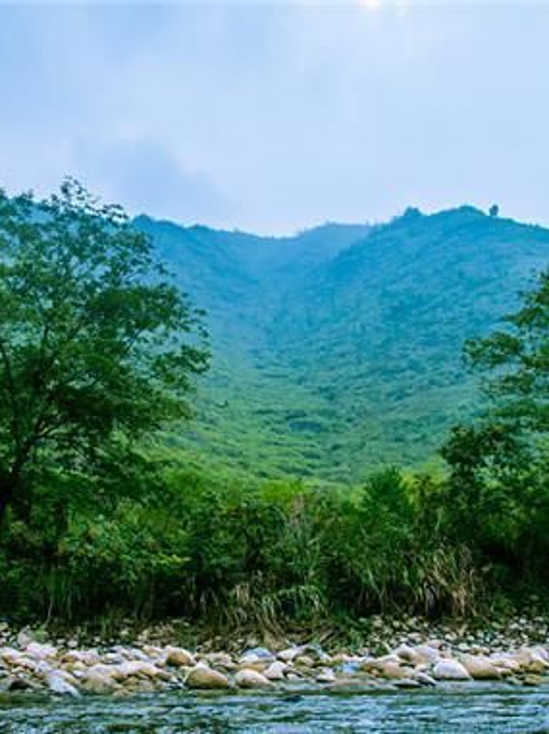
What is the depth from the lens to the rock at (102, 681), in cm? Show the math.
Edge pixels: (81, 683), (118, 683)
True size parallel to the image plane ~ 35.3 cm
Size in pixels = 118 - 81 = 37 px
Focal length ~ 790 px
Depth = focal length * true size / size in pixels = 790 * 35.3 / 37 = 753.7 cm
